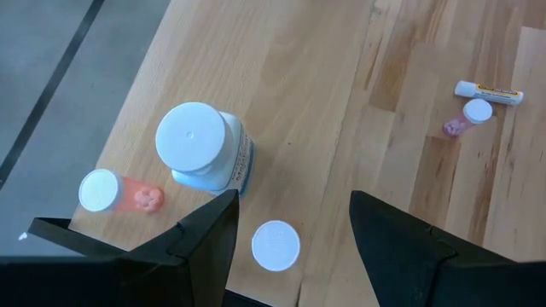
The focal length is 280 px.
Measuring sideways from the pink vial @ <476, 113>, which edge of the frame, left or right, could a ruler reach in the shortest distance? Right.
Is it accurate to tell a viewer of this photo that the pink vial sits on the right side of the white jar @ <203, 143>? Yes.
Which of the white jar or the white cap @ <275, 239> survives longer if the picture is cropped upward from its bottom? The white jar.
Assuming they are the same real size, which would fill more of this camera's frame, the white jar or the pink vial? The white jar.
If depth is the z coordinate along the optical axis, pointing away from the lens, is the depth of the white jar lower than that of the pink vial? Yes.
